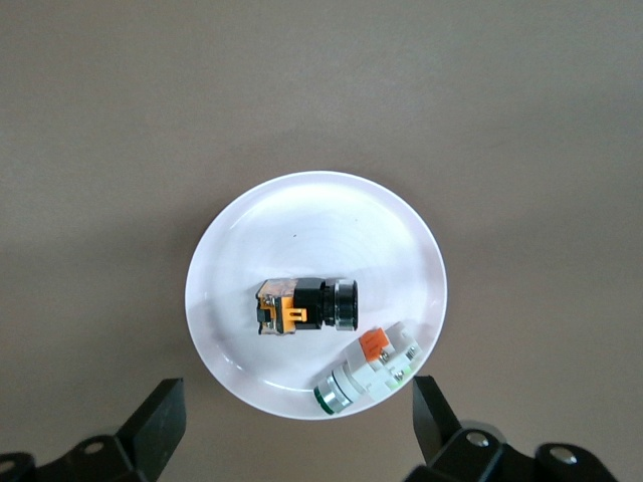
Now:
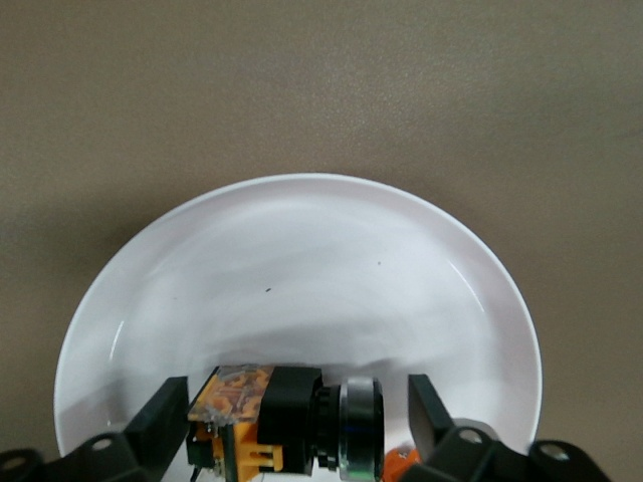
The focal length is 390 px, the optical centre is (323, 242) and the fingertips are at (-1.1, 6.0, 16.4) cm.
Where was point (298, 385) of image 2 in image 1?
[313, 282]
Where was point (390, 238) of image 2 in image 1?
[362, 206]
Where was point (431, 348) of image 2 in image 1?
[387, 269]
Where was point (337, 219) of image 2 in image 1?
[332, 195]
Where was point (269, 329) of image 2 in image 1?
[295, 258]
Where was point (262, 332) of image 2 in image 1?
[291, 260]
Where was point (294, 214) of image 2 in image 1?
[308, 193]
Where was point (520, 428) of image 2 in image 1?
[437, 307]
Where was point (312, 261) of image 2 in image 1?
[319, 219]
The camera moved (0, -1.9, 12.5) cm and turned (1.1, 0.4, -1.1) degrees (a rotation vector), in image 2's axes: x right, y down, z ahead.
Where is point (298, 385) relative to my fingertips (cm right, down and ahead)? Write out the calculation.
In image 1: (313, 282)
Lens distortion: small
With the camera's turn undone = (313, 282) rotated by (-1.1, -0.4, 1.1) degrees = (309, 289)
Parallax in y = 289 − 385 = -96 px
Pixels from centre = 289 − 242 = 47 px
Depth = (focal length × move down − pixels from centre × move ahead) / parallax = (390 × (-1.9) − 47 × 12.5) / (-96) = (-741 − 587.5) / (-96) = -1328.5 / (-96) = 13.8 cm
Right of the camera = (x − centre x) × depth / focal length = (298 − 323) × 13.8 / 390 = -0.9 cm
Down from the camera = (y − centre y) × depth / focal length = (385 − 242) × 13.8 / 390 = 5.1 cm
Offset = (right, down, depth) − fingertips = (-0.9, 5.1, 13.8) − (-1.1, 6.0, 16.4) = (0.2, -0.9, -2.6) cm
Between the fingers? maybe
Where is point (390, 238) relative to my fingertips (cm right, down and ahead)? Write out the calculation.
In image 1: (362, 206)
Lens distortion: small
With the camera's turn undone = (362, 206) rotated by (-1.1, -0.4, 1.1) degrees = (360, 214)
Parallax in x = 360 − 390 = -30 px
Pixels from centre = 360 − 323 = 37 px
Depth = (focal length × move right − pixels from centre × move ahead) / parallax = (390 × 0 − 37 × 12.5) / (-30) = (0 − 462.5) / (-30) = -462.5 / (-30) = 15.4 cm
Right of the camera = (x − centre x) × depth / focal length = (390 − 323) × 15.4 / 390 = 2.6 cm
Down from the camera = (y − centre y) × depth / focal length = (238 − 242) × 15.4 / 390 = -0.2 cm
Offset = (right, down, depth) − fingertips = (2.6, -0.2, 15.4) − (-1.1, 6.0, 16.4) = (3.7, -6.2, -1.0) cm
Between the fingers? no
